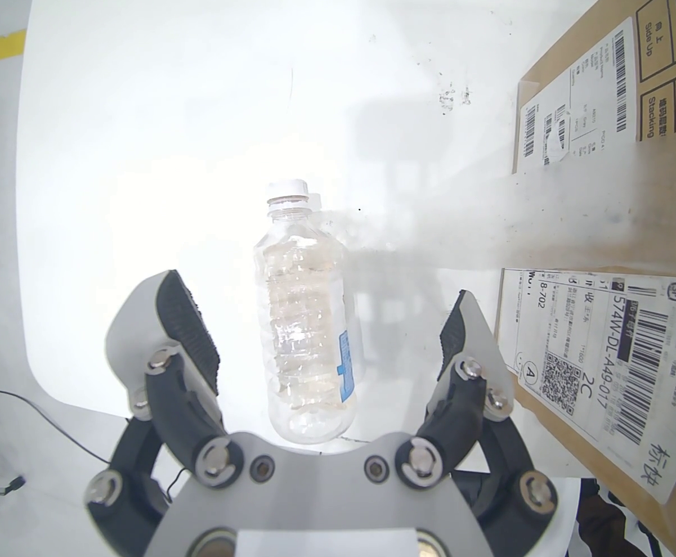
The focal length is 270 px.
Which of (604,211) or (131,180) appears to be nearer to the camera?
(604,211)

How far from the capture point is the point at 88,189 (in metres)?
0.228

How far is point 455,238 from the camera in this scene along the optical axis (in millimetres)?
219

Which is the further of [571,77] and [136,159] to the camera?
[136,159]

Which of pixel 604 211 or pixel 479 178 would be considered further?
pixel 479 178

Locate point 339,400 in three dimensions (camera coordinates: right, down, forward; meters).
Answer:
(0.001, 0.084, 0.184)

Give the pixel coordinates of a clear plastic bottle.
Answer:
[304,317]

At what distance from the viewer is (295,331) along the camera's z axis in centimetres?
17.4

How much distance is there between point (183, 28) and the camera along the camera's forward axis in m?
0.206

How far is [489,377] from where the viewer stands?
9.0 centimetres

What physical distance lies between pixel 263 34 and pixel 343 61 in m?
0.069

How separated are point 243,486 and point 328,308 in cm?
12.7

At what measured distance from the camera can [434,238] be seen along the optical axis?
0.220 meters

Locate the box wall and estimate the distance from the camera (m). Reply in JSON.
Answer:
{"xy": [563, 346], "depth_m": 0.149}

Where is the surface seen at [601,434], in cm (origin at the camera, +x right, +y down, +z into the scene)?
(12.2, 7.2, 11.8)

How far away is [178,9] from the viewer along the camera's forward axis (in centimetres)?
20.4

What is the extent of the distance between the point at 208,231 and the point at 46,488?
1752 mm

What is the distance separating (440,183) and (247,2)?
216mm

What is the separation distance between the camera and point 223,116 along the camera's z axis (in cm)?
21.5
